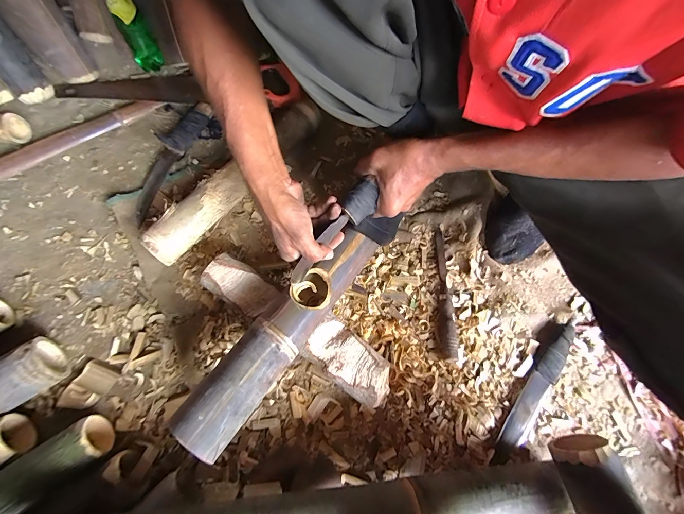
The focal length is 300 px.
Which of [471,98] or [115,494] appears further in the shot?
[115,494]

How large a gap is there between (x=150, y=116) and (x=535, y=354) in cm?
87.8

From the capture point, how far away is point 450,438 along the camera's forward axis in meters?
0.449

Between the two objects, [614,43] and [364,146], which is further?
[364,146]

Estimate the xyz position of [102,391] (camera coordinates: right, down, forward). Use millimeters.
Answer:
(-367, 205, 464)

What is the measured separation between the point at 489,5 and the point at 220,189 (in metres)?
0.463

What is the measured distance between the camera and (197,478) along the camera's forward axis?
1.374 feet

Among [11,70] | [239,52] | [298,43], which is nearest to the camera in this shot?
[298,43]

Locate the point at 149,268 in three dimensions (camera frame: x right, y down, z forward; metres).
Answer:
(-0.338, 0.019, 0.533)

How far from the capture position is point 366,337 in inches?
19.96

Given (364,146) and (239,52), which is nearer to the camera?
(239,52)

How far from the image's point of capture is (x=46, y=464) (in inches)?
14.82

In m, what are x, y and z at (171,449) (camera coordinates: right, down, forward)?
(-0.245, 0.275, 0.434)

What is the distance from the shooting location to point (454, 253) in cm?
56.3

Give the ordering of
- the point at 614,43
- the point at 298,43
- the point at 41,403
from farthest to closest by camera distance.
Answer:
the point at 41,403 > the point at 298,43 > the point at 614,43

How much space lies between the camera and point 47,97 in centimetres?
63.6

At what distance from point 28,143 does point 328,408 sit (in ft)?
2.478

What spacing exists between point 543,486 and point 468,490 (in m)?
0.100

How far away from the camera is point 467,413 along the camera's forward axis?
1.522 ft

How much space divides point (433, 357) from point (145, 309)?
19.18 inches

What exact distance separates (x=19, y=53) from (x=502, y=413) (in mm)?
1087

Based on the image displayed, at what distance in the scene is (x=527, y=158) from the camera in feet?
0.997

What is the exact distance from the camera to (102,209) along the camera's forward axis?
0.579 meters
